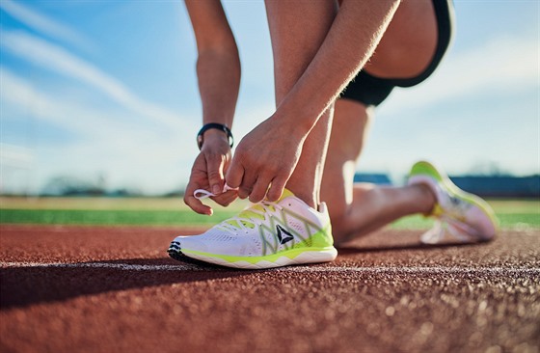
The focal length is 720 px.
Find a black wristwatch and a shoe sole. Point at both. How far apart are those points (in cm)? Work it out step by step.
Black wristwatch: at (214, 126), depth: about 125.7 cm
Shoe sole: at (249, 260), depth: about 108.1 cm
Offset across the image: about 22.4 cm
Depth offset = 125.7 - 108.1 = 17.6 cm
Distance = sqrt(offset across the image^2 + depth offset^2) = sqrt(22.4^2 + 17.6^2) = 28.5 cm
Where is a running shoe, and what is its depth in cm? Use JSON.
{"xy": [263, 237], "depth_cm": 110.8}
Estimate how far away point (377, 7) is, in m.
1.009
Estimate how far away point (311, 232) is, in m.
1.145
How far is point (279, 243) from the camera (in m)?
1.119
